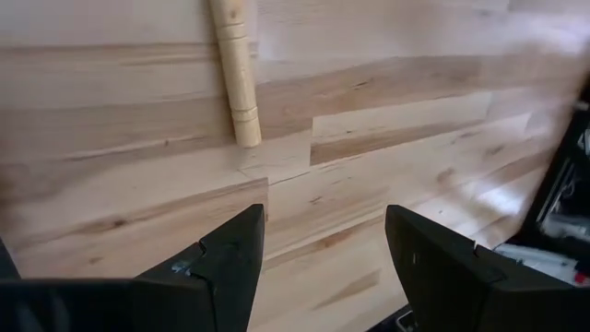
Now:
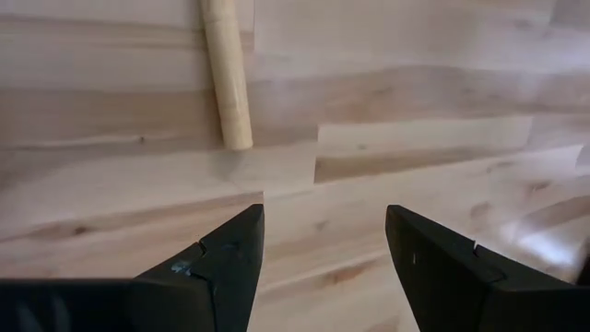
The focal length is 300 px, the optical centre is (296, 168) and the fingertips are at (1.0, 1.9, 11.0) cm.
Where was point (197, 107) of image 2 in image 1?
[212, 111]
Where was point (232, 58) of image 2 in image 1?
[244, 70]
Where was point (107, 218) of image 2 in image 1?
[140, 210]
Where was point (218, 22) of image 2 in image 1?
[231, 40]
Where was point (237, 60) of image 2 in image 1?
[247, 71]
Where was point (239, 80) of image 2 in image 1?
[250, 88]
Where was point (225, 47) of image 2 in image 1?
[237, 60]
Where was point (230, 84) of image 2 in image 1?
[242, 92]
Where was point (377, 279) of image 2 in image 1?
[361, 240]
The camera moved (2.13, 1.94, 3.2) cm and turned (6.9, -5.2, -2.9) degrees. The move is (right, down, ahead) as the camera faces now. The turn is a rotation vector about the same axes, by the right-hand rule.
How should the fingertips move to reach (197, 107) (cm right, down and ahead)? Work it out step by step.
In image 1: (212, 111)
Lens distortion: small
Without the rotation = (212, 111) rotated by (-6.9, 5.2, 2.9) degrees = (244, 145)
Parallax in x = 244 − 197 = 47 px
Pixels from centre = 244 − 296 = -52 px
Depth = (focal length × move right − pixels from centre × move ahead) / parallax = (300 × 2.13 − (-52) × 3.2) / 47 = (639 − (-166.4)) / 47 = 805.4 / 47 = 17.1 cm
Right of the camera = (x − centre x) × depth / focal length = (197 − 296) × 17.1 / 300 = -5.6 cm
Down from the camera = (y − centre y) × depth / focal length = (107 − 168) × 17.1 / 300 = -3.5 cm
Offset = (right, down, depth) − fingertips = (-5.6, -3.5, 17.1) − (1.0, 1.9, 11.0) = (-6.6, -5.4, 6.1) cm
Would closing now pinch that exact spot? no
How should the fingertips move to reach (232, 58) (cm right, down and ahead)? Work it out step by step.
In image 1: (244, 70)
Lens distortion: small
Without the rotation = (244, 70) rotated by (-6.9, 5.2, 2.9) degrees = (277, 108)
Parallax in y = 108 − 58 = 50 px
Pixels from centre = 108 − 168 = -60 px
Depth = (focal length × move down − pixels from centre × move ahead) / parallax = (300 × 1.94 − (-60) × 3.2) / 50 = (582 − (-192)) / 50 = 774 / 50 = 15.5 cm
Right of the camera = (x − centre x) × depth / focal length = (232 − 296) × 15.5 / 300 = -3.3 cm
Down from the camera = (y − centre y) × depth / focal length = (58 − 168) × 15.5 / 300 = -5.7 cm
Offset = (right, down, depth) − fingertips = (-3.3, -5.7, 15.5) − (1.0, 1.9, 11.0) = (-4.3, -7.6, 4.5) cm
Would closing now pinch that exact spot? no
